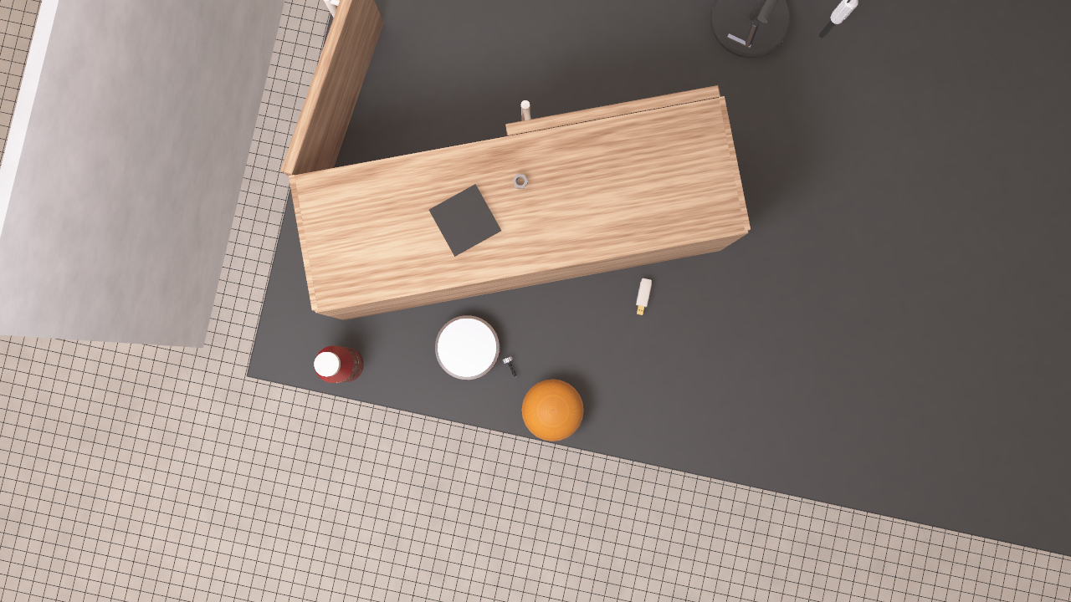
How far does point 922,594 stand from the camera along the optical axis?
233.8 cm

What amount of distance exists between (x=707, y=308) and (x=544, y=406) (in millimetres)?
266

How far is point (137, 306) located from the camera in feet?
6.349

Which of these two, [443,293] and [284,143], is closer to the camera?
[443,293]

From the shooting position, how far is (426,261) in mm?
1353

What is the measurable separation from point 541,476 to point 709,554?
37.7 cm

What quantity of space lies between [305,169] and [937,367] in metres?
0.871

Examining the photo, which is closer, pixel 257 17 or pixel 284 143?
pixel 257 17

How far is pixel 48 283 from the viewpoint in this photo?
5.161 feet

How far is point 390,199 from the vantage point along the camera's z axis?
135.7cm

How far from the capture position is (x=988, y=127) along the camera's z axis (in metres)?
1.569

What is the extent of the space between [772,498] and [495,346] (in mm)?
1048

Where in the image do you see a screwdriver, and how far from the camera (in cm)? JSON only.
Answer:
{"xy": [839, 15], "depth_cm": 140.9}

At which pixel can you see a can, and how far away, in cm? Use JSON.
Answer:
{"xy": [467, 347], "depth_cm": 151.6}

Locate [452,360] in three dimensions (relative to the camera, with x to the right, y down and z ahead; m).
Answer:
(-0.109, 0.079, 1.515)

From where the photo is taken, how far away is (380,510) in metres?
2.346

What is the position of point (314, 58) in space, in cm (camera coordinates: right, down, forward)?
(-46.1, -50.6, 240.1)

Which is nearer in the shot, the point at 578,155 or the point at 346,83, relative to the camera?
the point at 578,155

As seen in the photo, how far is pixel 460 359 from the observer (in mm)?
1515
